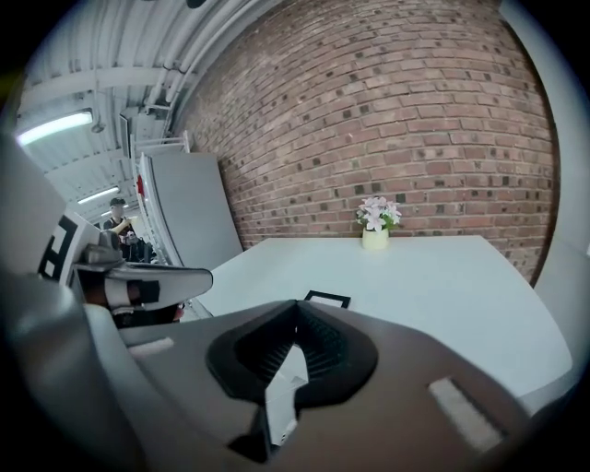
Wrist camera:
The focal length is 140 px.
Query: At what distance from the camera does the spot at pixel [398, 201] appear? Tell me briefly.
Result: Looks like 51.0 cm.
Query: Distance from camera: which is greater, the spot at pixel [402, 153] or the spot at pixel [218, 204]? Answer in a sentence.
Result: The spot at pixel [218, 204] sits farther back.
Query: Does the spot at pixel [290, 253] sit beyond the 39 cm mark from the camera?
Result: Yes.
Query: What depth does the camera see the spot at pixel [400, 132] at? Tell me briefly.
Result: 40.5 cm or so.
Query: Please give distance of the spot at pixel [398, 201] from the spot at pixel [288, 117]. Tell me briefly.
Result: Straight line: 68.7 cm.
